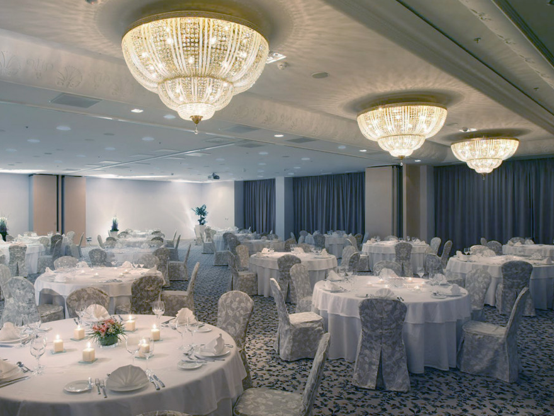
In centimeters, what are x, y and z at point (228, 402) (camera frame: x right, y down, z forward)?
(-32, 128, 275)

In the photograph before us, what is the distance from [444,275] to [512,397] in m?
2.31

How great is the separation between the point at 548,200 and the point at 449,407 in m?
11.2

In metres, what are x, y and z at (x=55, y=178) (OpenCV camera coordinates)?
(-9.73, -1.28, 18.49)

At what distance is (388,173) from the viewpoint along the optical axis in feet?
47.8

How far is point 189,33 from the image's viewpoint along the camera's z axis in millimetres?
2876

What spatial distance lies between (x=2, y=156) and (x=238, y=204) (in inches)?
496

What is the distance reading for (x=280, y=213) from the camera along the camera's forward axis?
2044 centimetres

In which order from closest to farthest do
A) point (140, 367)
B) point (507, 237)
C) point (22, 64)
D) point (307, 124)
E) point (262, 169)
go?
1. point (140, 367)
2. point (22, 64)
3. point (307, 124)
4. point (507, 237)
5. point (262, 169)

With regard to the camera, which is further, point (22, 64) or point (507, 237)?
point (507, 237)

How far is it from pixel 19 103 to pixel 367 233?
11.5 metres

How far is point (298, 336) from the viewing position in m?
4.97

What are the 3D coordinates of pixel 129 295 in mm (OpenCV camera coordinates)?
(-2134, 1270, 6079)

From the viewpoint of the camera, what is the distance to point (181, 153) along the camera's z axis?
38.7ft

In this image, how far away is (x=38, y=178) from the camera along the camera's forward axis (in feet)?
58.7

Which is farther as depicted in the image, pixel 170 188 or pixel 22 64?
pixel 170 188

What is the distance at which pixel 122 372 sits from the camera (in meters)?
2.37

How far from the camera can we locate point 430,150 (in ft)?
38.5

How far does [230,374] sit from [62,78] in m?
3.95

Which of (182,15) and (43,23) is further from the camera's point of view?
(43,23)

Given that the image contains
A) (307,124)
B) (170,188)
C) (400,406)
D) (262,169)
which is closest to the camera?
(400,406)

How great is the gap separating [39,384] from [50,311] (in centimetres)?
359

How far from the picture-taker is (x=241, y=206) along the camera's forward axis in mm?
23297
